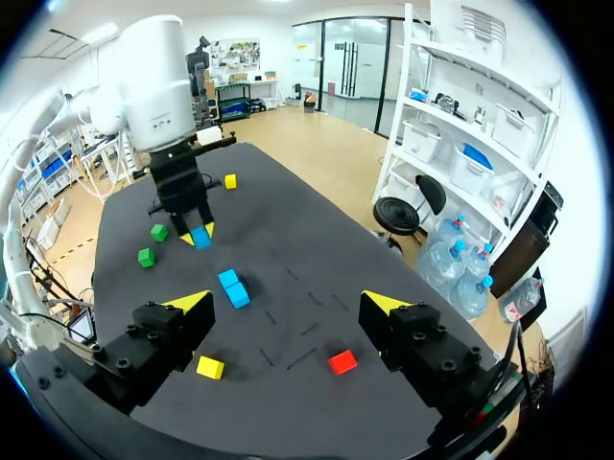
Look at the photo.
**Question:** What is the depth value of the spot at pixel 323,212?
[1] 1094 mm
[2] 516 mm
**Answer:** [2]

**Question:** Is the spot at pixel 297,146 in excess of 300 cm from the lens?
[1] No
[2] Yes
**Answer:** [1]

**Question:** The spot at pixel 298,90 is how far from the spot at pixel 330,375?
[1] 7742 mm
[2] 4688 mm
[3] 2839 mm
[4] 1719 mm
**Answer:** [2]

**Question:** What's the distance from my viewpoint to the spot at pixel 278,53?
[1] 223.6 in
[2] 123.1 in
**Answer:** [2]

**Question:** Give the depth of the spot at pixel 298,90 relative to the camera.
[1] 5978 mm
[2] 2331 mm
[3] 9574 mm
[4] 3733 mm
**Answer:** [4]

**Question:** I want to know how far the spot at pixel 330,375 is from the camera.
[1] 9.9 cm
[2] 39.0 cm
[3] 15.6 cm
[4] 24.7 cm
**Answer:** [4]

